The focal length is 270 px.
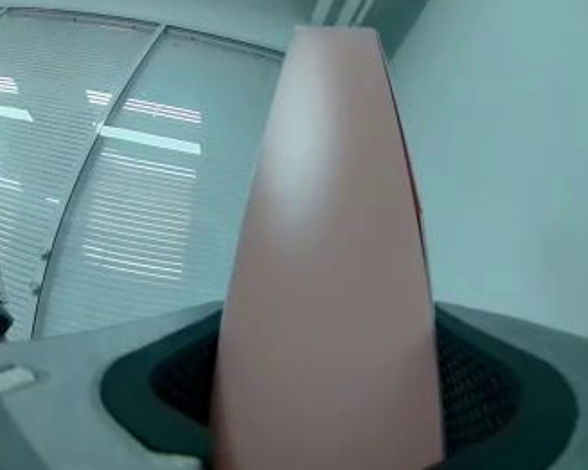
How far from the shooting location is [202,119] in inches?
39.16

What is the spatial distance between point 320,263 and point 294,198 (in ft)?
0.077

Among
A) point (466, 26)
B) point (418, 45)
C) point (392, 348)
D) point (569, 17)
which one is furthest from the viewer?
point (418, 45)

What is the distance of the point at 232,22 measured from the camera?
1.180 meters

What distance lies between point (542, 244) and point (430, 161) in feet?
1.969

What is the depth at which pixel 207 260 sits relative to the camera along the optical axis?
86.4 cm

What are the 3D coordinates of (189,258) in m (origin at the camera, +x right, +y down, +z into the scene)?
(-0.322, 0.078, 0.850)

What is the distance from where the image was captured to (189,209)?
892 millimetres

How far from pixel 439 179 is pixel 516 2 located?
764mm

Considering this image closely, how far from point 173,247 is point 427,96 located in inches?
48.76

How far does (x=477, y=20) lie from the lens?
736 mm

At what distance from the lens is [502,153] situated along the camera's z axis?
697 millimetres

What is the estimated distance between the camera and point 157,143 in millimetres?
919

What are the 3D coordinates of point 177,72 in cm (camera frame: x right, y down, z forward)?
(-53.5, -67.5, 102.4)

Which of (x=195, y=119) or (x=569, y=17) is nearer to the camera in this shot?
(x=569, y=17)

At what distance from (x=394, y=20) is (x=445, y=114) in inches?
39.61

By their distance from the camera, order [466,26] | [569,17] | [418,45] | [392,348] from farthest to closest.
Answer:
[418,45], [466,26], [569,17], [392,348]

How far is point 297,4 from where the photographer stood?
1.374m

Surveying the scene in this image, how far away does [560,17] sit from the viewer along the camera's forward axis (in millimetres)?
408

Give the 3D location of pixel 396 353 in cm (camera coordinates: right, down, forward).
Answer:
(2.5, 3.2, 6.7)

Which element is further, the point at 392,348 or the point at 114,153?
the point at 114,153

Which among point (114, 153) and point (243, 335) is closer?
point (243, 335)

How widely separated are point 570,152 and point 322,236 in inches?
32.82
